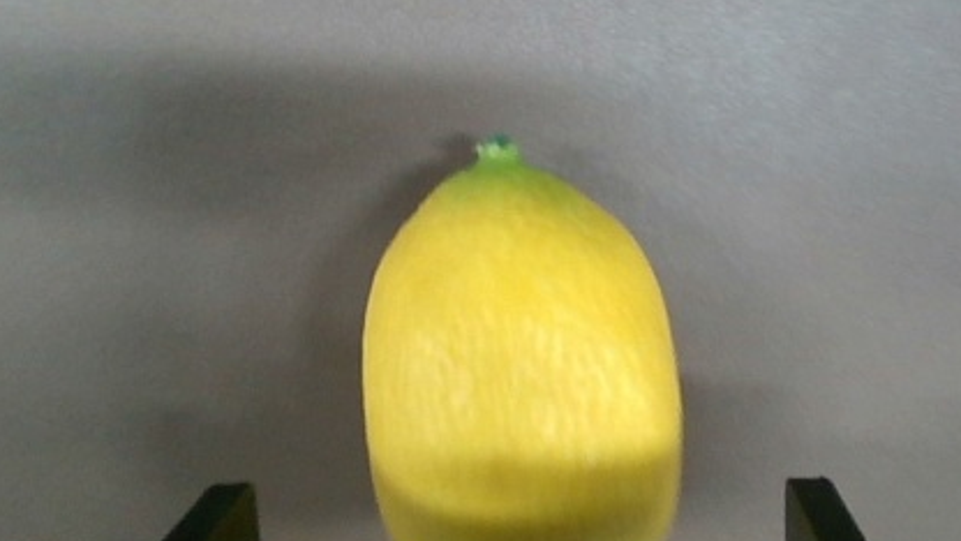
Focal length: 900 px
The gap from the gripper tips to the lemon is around 4 cm.
